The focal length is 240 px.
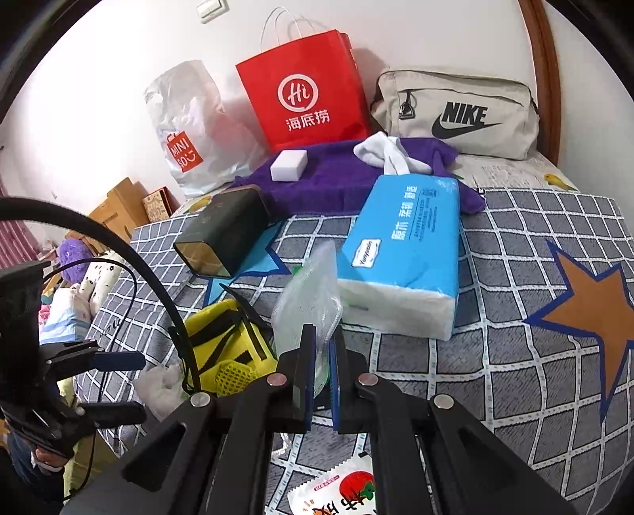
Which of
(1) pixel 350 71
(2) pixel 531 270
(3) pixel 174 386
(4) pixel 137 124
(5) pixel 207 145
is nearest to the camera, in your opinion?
(3) pixel 174 386

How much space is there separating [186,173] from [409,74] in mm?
539

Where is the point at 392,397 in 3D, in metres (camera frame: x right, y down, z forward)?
(0.022, 0.041, 0.068)

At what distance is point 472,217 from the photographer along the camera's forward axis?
238mm

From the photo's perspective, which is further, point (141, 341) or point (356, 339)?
point (141, 341)

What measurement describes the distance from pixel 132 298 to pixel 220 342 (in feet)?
0.878

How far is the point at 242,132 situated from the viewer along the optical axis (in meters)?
0.478

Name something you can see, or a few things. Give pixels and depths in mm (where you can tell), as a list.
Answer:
- yellow bag (226, 341): 184 mm
- clear mesh pouch (311, 297)

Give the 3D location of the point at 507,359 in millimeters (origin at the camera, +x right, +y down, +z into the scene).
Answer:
(129, 63, 125)

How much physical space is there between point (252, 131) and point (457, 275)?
56.4 centimetres

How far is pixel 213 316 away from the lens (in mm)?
202

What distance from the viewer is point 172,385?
0.145 meters

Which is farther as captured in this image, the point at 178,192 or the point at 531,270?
the point at 178,192

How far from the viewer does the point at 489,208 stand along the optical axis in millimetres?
240

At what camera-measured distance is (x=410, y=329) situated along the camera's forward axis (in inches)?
6.49

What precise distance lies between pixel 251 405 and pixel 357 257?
12.2 centimetres

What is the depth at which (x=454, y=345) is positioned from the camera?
0.153 meters

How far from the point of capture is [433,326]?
0.151 m
